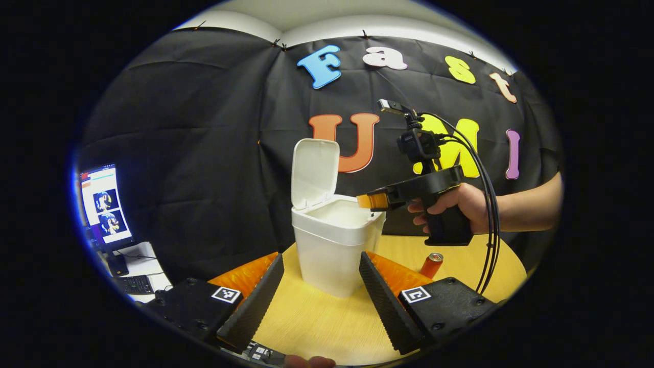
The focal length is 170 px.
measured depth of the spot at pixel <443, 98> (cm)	49.2
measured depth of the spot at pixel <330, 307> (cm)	33.3
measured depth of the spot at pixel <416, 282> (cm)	7.9
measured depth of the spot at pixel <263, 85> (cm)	66.0
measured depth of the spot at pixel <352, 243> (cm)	28.8
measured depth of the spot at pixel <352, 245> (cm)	29.0
